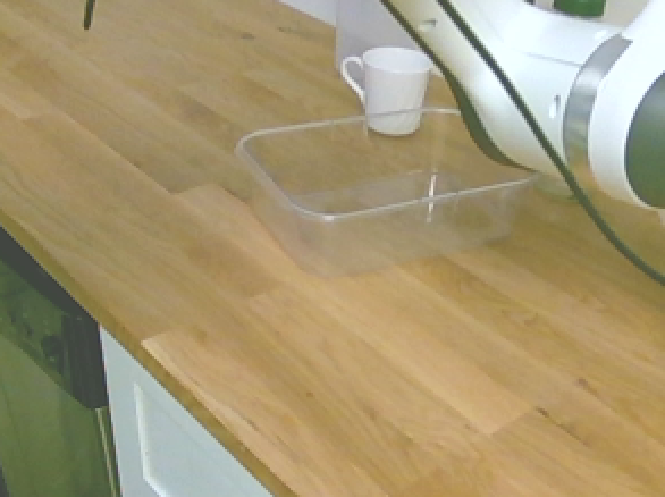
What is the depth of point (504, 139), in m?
0.542
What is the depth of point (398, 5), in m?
0.469
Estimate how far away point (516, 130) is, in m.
0.529
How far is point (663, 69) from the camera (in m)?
0.455
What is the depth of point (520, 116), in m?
0.522
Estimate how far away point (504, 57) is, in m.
0.525
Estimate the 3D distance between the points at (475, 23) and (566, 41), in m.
0.054
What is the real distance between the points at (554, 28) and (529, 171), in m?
0.085
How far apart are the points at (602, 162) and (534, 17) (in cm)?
11.2
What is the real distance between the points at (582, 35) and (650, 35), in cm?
4.7
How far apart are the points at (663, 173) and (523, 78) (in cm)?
10.6
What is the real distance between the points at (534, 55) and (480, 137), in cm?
6.3
